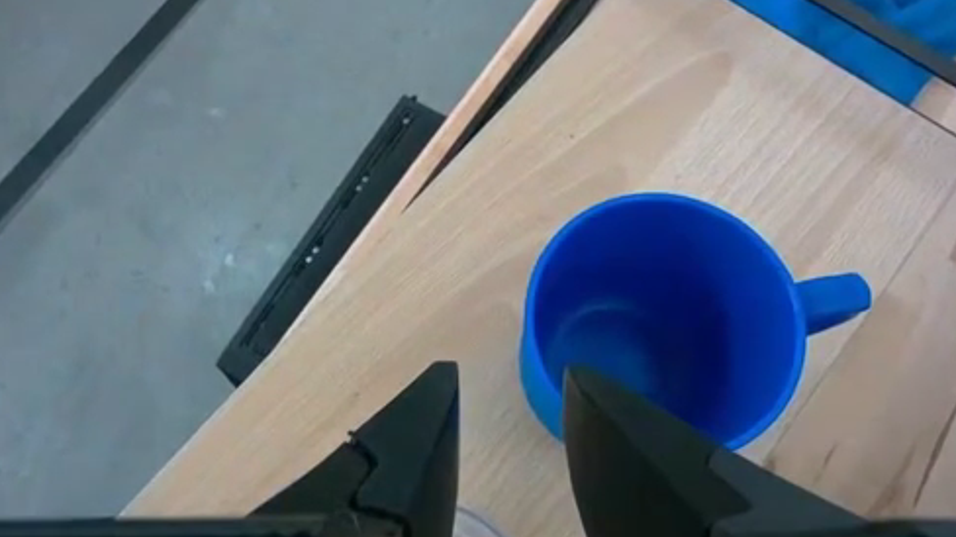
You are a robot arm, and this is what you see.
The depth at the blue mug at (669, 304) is 26.4 centimeters.
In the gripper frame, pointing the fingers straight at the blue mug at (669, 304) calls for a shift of 7.9 centimeters right and 4.5 centimeters down.
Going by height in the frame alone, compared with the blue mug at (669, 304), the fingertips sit lower.
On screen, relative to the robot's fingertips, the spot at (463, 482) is lower.
